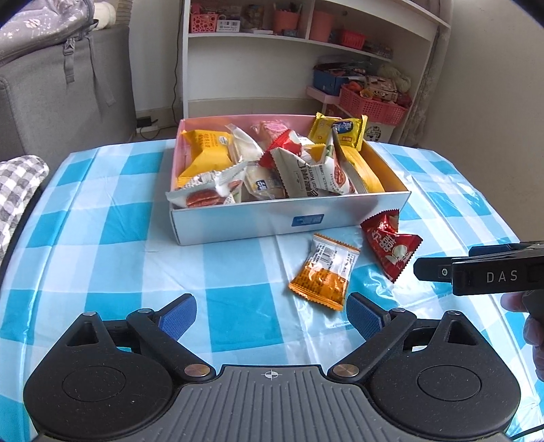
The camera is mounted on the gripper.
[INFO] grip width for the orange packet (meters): 0.04
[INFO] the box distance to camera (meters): 0.23
